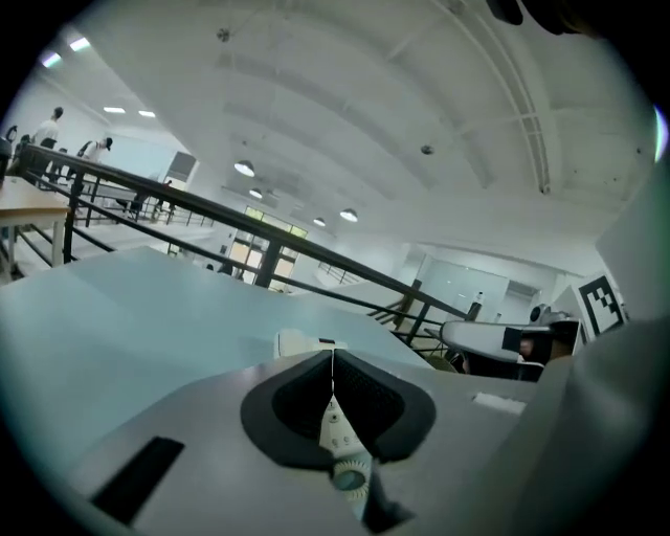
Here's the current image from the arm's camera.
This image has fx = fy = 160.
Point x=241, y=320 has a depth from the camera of 0.4 m.
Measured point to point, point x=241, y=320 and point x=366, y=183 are 5.1 m apart.
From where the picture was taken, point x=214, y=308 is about 0.4 m away.
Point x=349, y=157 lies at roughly 3.8 m from the camera.
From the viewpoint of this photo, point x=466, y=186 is 2.8 m away.
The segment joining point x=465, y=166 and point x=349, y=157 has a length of 2.8 m.
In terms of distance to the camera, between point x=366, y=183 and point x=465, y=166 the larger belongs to point x=366, y=183.
